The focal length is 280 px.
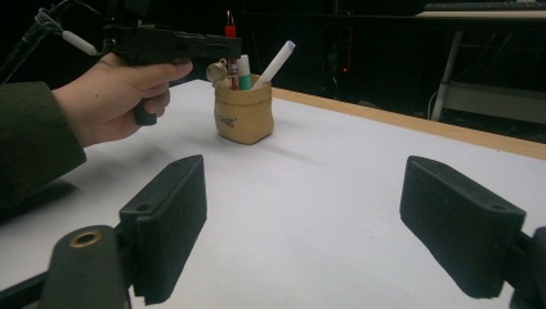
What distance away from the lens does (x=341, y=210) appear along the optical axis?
26.5cm

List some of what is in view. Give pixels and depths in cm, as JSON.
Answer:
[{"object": "white marker", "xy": [276, 63], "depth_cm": 34.3}]

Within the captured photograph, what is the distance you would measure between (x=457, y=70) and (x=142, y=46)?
1840mm

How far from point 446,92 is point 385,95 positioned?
0.427m

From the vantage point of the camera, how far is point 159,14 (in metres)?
1.212

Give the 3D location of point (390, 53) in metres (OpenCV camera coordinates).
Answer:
(0.740, -0.639, 1.758)

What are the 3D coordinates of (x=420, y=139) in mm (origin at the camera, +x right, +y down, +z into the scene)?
(200, -20, 379)

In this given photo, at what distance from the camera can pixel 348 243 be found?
230 mm

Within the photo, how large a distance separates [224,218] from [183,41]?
180 mm

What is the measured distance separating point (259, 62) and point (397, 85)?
901 millimetres

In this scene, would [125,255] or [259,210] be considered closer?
[125,255]

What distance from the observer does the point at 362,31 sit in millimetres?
1913

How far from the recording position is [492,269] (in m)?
0.066

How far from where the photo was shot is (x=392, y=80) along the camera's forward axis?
5.906ft

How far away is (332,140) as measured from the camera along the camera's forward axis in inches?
15.19

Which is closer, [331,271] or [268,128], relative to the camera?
[331,271]

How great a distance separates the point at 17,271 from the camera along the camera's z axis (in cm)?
21.6
